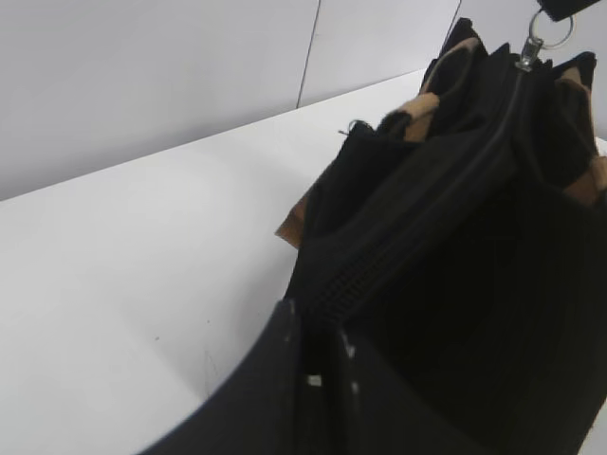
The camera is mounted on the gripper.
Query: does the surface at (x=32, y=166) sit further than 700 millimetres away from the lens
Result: no
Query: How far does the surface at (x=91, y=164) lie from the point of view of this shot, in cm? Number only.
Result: 46.6
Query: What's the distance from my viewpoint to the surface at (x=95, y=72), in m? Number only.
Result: 0.412
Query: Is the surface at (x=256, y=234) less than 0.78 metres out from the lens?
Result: yes
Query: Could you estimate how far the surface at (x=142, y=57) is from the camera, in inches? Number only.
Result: 17.5
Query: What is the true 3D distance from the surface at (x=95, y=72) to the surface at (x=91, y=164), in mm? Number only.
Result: 97
